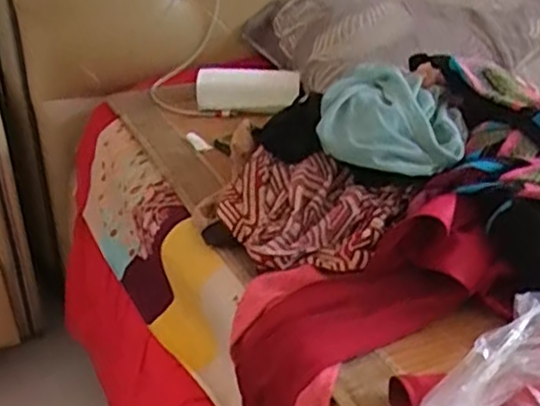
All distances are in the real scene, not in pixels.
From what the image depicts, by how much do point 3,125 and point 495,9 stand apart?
0.765m

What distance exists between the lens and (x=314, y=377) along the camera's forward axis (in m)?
0.526

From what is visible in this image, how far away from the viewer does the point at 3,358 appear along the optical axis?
3.652 feet

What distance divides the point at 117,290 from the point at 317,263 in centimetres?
49.1

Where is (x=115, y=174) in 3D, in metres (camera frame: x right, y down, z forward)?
(-0.222, -0.042, 0.978)

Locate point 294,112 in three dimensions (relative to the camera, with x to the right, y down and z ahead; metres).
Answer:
(0.026, -0.095, 0.729)

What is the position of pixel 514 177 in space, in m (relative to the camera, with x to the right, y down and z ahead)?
(0.216, -0.022, 0.615)

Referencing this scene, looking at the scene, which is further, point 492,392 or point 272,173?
point 272,173

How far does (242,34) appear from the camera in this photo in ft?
3.640

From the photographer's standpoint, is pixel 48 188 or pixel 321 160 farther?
pixel 48 188

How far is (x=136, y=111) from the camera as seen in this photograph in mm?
1031

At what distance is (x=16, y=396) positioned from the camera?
113.7cm

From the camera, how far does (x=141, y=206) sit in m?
0.828

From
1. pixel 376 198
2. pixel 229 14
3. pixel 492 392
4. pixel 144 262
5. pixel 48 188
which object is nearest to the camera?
pixel 492 392

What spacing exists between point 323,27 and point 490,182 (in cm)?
47.3

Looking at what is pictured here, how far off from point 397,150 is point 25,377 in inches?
31.37

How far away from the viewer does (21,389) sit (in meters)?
1.134

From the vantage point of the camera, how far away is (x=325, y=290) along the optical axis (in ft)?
1.980

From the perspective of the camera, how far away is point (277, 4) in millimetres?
1099

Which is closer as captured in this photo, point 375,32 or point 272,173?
point 272,173

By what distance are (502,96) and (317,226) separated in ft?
0.773

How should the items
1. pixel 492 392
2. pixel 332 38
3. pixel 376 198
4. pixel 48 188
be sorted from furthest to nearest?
pixel 48 188, pixel 332 38, pixel 376 198, pixel 492 392

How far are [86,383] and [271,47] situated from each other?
642 mm
